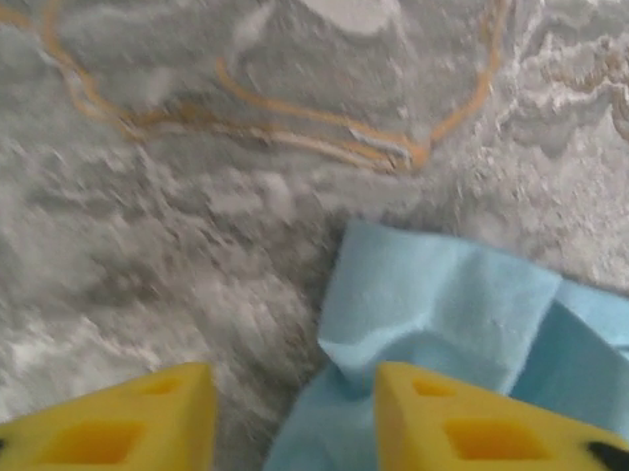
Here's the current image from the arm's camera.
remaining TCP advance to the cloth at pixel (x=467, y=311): 16 millimetres
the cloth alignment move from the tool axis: Right 35 millimetres; up 6 millimetres
